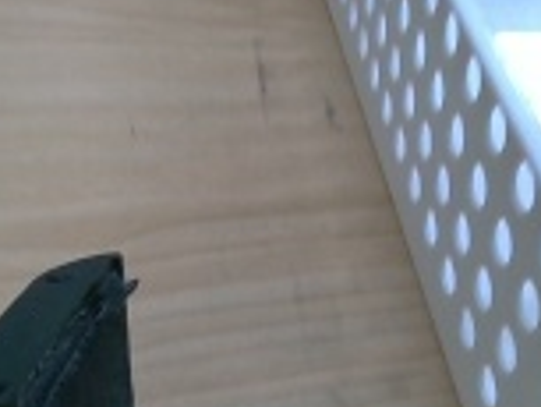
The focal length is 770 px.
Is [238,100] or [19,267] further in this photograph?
[238,100]

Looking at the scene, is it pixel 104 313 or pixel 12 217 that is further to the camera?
pixel 12 217

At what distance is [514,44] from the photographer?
0.28m

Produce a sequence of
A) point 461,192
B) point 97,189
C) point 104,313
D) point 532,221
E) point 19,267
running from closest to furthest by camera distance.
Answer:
point 104,313 → point 532,221 → point 461,192 → point 19,267 → point 97,189

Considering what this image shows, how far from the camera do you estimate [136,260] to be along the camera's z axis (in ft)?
0.69

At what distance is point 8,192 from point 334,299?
0.322 ft

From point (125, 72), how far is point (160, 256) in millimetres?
80

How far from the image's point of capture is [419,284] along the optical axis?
20.9 centimetres

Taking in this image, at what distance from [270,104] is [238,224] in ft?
0.17

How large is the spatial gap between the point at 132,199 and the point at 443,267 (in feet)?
0.30

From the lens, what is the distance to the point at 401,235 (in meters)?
0.22

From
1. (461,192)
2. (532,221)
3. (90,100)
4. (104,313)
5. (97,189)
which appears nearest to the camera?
(104,313)

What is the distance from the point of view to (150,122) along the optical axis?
24.7 centimetres

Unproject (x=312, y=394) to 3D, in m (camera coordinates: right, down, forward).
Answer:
(0.010, 0.047, 0.185)

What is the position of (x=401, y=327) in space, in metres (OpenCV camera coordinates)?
(0.034, 0.033, 0.199)

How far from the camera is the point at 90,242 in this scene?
21.3 cm

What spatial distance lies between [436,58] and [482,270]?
0.176ft

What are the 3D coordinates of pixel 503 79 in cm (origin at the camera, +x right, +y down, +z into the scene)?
(4.7, -2.4, 15.5)

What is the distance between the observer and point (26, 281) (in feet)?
0.67

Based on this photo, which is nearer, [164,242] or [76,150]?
[164,242]

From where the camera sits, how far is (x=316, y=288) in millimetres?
206

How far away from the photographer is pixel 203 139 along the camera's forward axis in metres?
0.24

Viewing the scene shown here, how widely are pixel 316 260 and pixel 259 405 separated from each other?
4.7 cm
